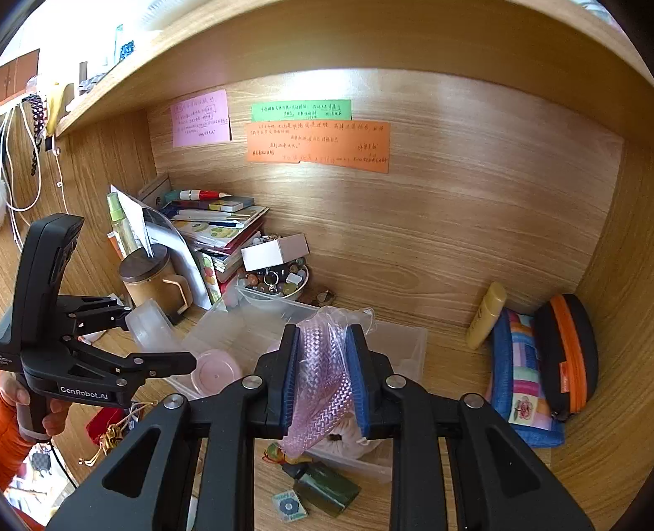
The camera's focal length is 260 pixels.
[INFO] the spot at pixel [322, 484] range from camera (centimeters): 16.9
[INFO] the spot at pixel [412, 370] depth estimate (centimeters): 27.9
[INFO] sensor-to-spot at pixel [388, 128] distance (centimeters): 26.7
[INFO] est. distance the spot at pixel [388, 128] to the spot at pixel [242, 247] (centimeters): 26.1
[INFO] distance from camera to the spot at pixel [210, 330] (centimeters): 29.9
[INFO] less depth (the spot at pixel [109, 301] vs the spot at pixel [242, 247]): spot at pixel [109, 301]
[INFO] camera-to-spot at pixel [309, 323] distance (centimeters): 12.8
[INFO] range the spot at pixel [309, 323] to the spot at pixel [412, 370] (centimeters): 21.1
